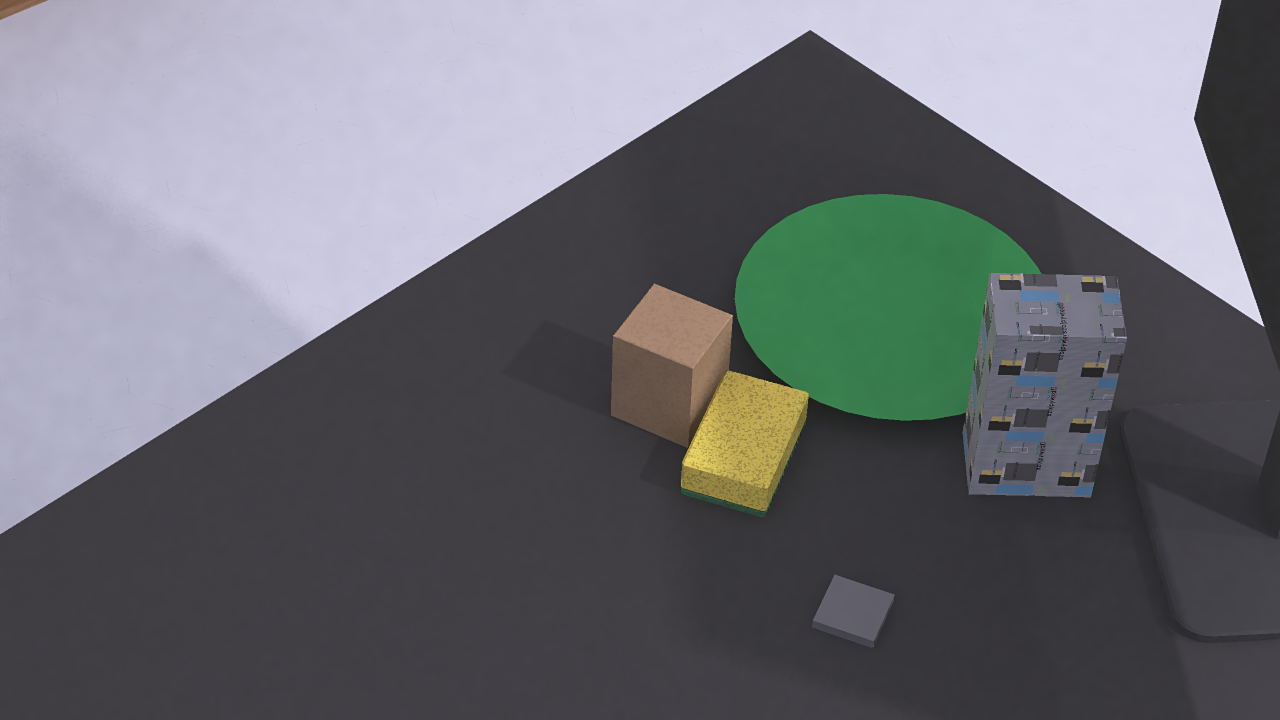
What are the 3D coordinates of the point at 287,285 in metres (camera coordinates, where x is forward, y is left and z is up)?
(3.289, 0.433, 0.092)

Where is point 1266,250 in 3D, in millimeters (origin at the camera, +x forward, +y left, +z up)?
(1895, -444, 78)

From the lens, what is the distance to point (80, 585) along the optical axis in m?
1.886

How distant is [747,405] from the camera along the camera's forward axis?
1.974 meters

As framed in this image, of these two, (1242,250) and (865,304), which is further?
(865,304)

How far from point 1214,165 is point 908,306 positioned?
0.848 feet

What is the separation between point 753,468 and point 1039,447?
0.678 ft

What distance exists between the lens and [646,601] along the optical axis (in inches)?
74.39

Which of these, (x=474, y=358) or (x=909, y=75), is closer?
(x=474, y=358)

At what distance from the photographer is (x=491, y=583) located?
6.224 feet

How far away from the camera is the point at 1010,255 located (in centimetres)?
211.5

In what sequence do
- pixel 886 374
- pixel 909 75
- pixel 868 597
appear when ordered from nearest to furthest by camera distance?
pixel 868 597
pixel 886 374
pixel 909 75

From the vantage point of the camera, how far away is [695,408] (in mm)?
1969

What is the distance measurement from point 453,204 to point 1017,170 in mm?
1306

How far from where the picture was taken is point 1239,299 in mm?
3316

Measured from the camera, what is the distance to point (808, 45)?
2.317 m

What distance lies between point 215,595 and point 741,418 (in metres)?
0.402
